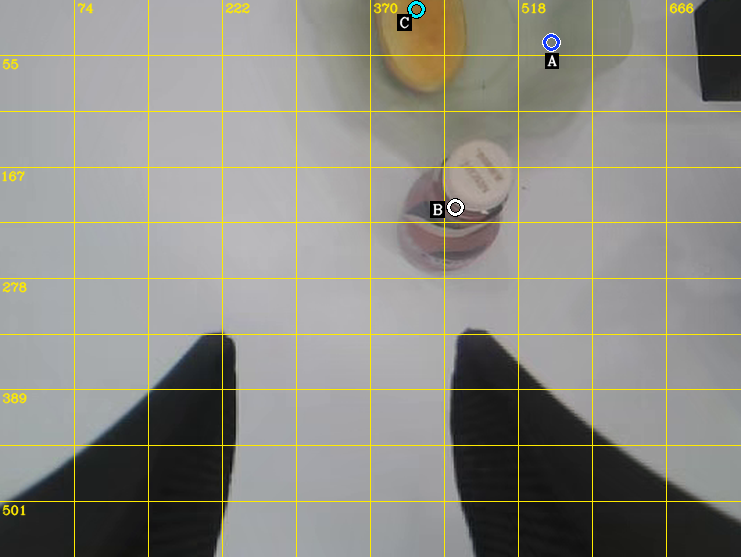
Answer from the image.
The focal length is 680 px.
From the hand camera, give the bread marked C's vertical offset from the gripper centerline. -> Up: 2.9 cm
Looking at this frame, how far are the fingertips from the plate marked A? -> Approximately 43.1 cm
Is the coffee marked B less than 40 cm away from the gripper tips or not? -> Yes
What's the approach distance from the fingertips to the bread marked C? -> Approximately 35.9 cm
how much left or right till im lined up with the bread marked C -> Right: 5.1 cm
